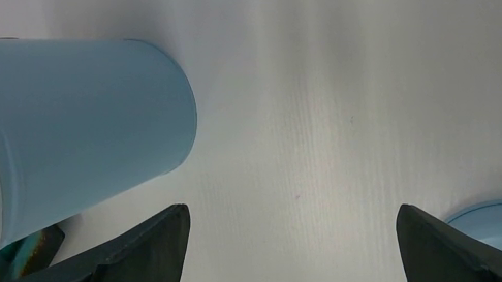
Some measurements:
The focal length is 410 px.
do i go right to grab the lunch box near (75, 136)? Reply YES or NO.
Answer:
NO
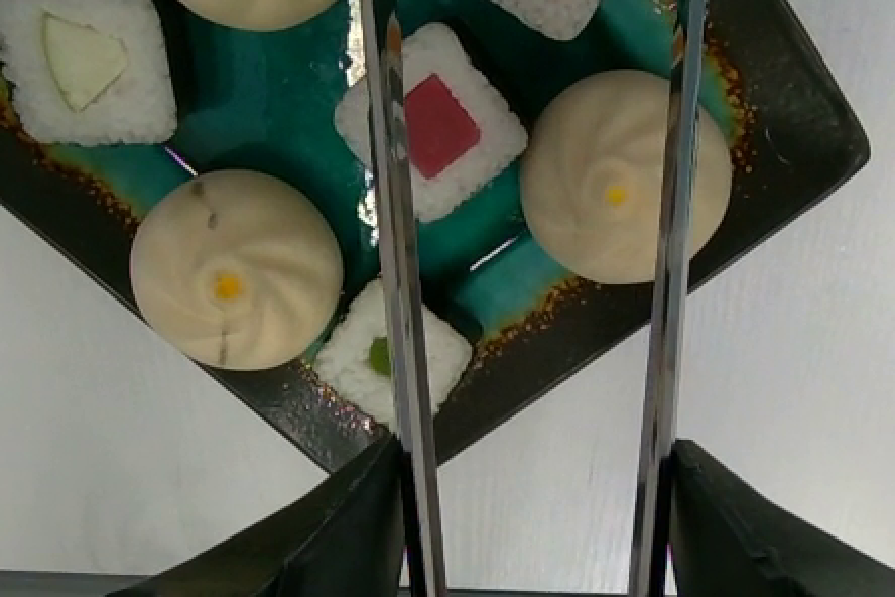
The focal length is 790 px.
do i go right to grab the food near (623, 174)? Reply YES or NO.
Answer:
YES
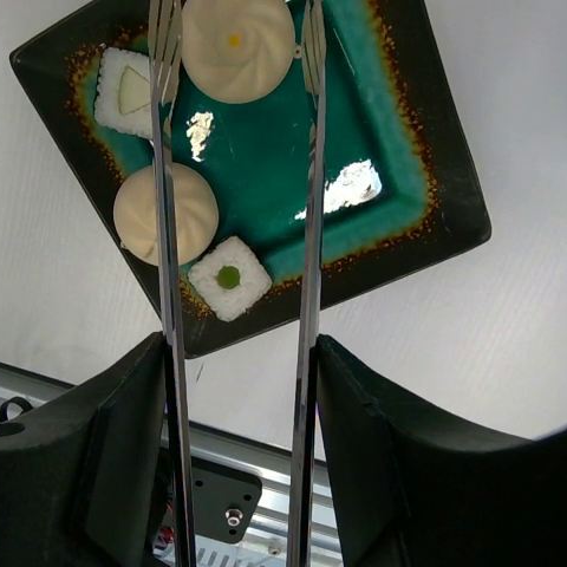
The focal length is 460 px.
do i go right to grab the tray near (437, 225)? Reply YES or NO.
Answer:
YES
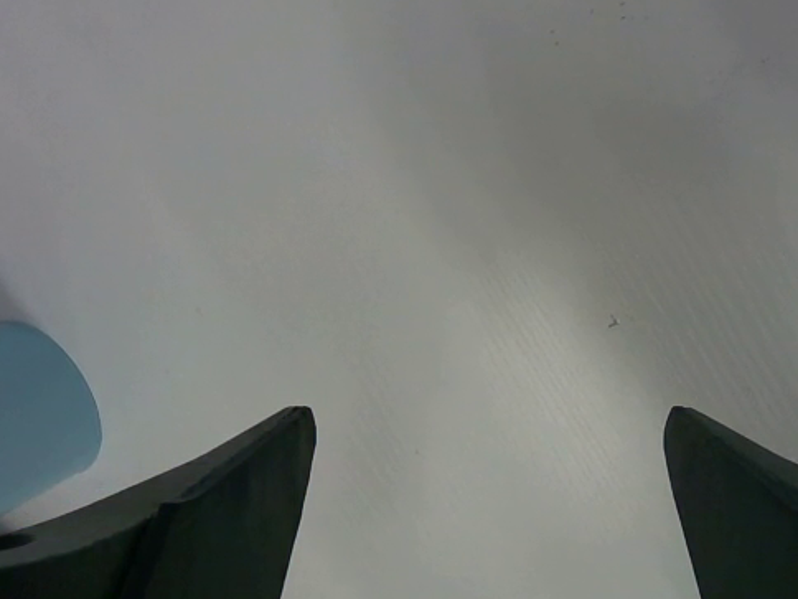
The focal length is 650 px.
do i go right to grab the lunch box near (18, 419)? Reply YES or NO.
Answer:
NO
